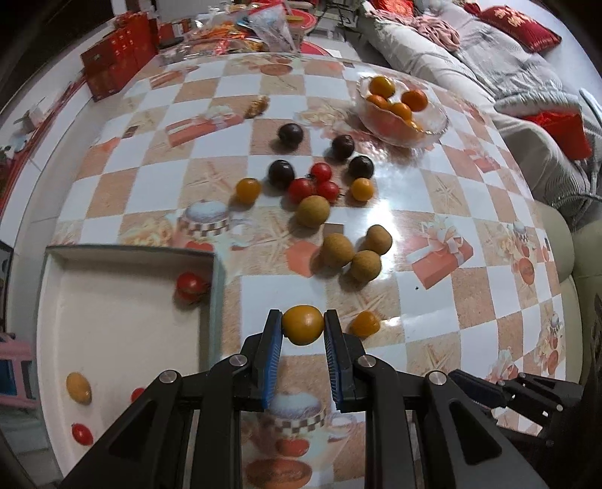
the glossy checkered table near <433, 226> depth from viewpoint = 21.9cm.
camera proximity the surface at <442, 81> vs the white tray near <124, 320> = The white tray near <124, 320>.
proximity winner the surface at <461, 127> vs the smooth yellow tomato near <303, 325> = The smooth yellow tomato near <303, 325>.
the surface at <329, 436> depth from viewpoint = 14.3cm.
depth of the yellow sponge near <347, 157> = Yellow sponge not found.
